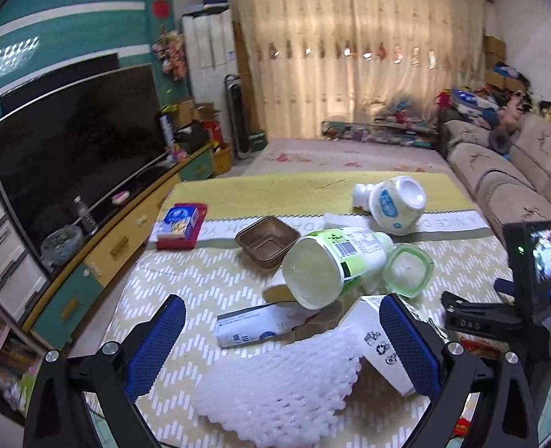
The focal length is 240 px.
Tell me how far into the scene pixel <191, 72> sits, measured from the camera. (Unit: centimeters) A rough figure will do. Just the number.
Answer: 201
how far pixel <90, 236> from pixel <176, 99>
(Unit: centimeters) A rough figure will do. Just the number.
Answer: 173
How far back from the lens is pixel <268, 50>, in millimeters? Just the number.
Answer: 2226
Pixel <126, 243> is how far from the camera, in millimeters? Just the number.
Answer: 1301
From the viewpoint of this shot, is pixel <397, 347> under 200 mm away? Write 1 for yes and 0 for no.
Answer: 1
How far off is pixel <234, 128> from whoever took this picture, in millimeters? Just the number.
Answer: 2322
